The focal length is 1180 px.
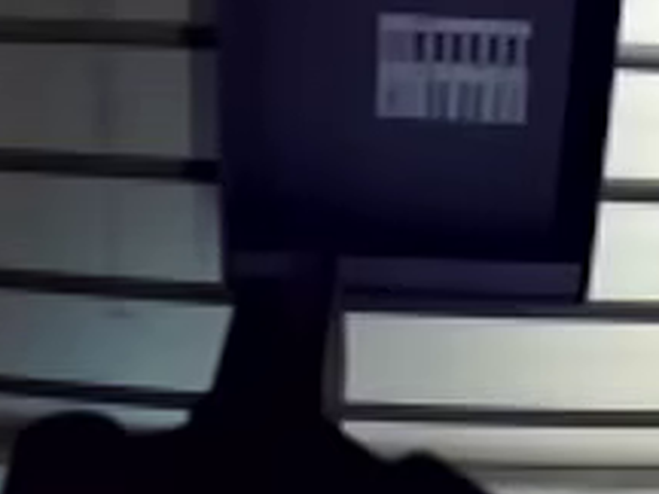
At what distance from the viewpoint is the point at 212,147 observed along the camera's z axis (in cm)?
41.4

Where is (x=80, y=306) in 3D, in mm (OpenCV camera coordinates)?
(-96, 24, 449)

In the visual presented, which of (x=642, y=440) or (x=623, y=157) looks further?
(x=642, y=440)

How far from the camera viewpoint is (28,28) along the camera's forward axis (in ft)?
1.320

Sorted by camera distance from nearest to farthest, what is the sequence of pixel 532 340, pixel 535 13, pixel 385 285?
pixel 535 13 → pixel 385 285 → pixel 532 340

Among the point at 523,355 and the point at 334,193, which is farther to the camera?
the point at 523,355

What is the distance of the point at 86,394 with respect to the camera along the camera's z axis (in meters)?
0.468

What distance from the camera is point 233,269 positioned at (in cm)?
40.0

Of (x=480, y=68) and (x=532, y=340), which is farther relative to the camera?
(x=532, y=340)

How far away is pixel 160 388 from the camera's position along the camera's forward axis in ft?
1.516

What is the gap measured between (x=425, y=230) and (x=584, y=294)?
0.059m

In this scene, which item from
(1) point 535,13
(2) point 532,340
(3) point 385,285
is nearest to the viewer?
(1) point 535,13

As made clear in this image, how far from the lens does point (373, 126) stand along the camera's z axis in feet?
1.302

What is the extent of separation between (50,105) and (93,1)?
0.043 meters

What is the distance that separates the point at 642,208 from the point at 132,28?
19.2 centimetres

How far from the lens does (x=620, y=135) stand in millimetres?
401

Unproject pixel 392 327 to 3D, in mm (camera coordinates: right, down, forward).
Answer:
(23, 30, 442)

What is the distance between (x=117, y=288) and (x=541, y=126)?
0.566 feet

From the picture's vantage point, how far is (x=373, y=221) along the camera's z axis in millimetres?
411

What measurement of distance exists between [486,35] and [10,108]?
17.2 cm

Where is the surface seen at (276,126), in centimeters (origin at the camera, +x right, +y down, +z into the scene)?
(-1.8, -4.1, 39.9)

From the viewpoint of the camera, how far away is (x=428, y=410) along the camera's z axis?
1.499 feet

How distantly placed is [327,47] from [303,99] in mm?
20
